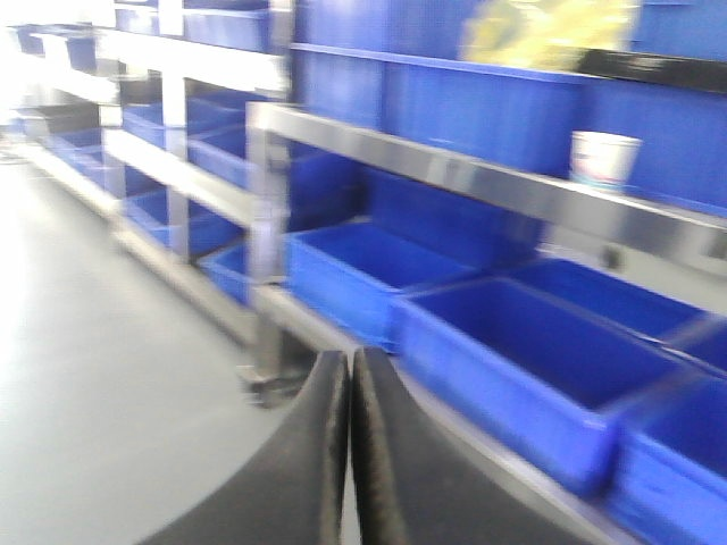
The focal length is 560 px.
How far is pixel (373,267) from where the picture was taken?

Its depth is about 1.70 m.

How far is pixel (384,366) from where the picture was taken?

Its depth is about 0.11 m.

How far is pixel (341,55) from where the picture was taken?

Its depth is about 1.28 m.

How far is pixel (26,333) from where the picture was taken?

Its depth is about 2.12 m.

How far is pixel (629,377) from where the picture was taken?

Its depth is about 1.14 m.

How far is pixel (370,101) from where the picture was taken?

Its depth is about 1.23 m.

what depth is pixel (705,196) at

I'd say 0.83 m.

